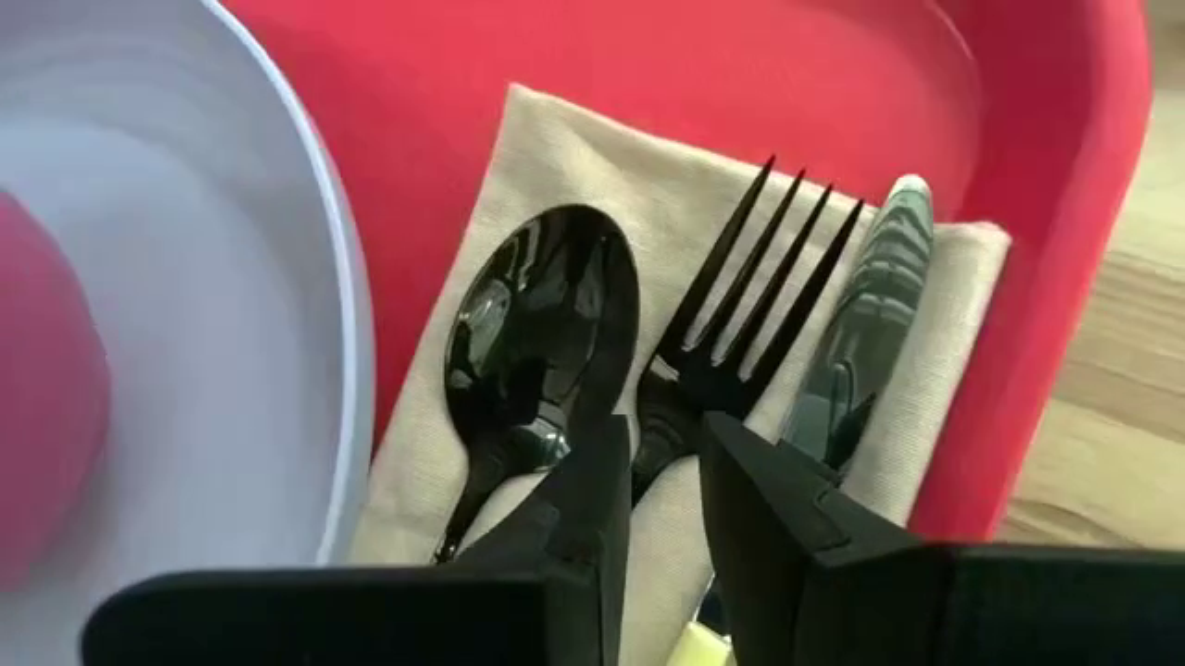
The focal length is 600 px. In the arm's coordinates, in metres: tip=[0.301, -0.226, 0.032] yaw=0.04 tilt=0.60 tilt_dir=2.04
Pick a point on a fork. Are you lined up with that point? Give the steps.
Fork: at (693, 385)
Going straight down, the gripper lands at: (684, 439)
Offset right in the image ~ 0.003 m
Offset up in the image ~ 0.011 m
Image right, in the arm's axes = (cos(yaw), sin(yaw)) = (cos(0.04), sin(0.04)) = (0.999, 0.040)
Image up, in the arm's axes = (-sin(yaw), cos(yaw)) = (-0.040, 0.999)
Move = offset right * image right + offset up * image up = 0.003 * (0.999, 0.040) + 0.011 * (-0.040, 0.999) = (0.003, 0.011) m
Target = tip + move = (0.301, -0.226) + (0.003, 0.011) = (0.304, -0.215) m
Length of the move = sqrt(0.003**2 + 0.011**2) = 0.011 m
Lined up (within 0.02 m)? 0.011 < 0.02, so yes
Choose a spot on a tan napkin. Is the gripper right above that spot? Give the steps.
Tan napkin: at (663, 185)
Going straight down, the gripper lands at: (684, 439)
Offset right in the image ~ -0.003 m
Offset up in the image ~ 0.058 m
Image right, in the arm's axes = (cos(yaw), sin(yaw)) = (cos(0.04), sin(0.04)) = (0.999, 0.040)
Image up, in the arm's axes = (-sin(yaw), cos(yaw)) = (-0.040, 0.999)
Move = offset right * image right + offset up * image up = -0.003 * (0.999, 0.040) + 0.058 * (-0.040, 0.999) = (-0.005, 0.058) m
Target = tip + move = (0.301, -0.226) + (-0.005, 0.058) = (0.296, -0.168) m
Length of the move = sqrt((-0.005)**2 + 0.058**2) = 0.058 m
Lined up (within 0.02 m)? 0.058 >= 0.02, so no
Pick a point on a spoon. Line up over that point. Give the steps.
Spoon: at (545, 330)
Going straight down, the gripper lands at: (684, 439)
Offset right in the image ~ -0.027 m
Offset up in the image ~ 0.023 m
Image right, in the arm's axes = (cos(yaw), sin(yaw)) = (cos(0.04), sin(0.04)) = (0.999, 0.040)
Image up, in the arm's axes = (-sin(yaw), cos(yaw)) = (-0.040, 0.999)
Move = offset right * image right + offset up * image up = -0.027 * (0.999, 0.040) + 0.023 * (-0.040, 0.999) = (-0.028, 0.022) m
Target = tip + move = (0.301, -0.226) + (-0.028, 0.022) = (0.273, -0.204) m
Length of the move = sqrt((-0.028)**2 + 0.022**2) = 0.036 m
Lined up before the move (within 0.02 m)? 0.036 >= 0.02, so no
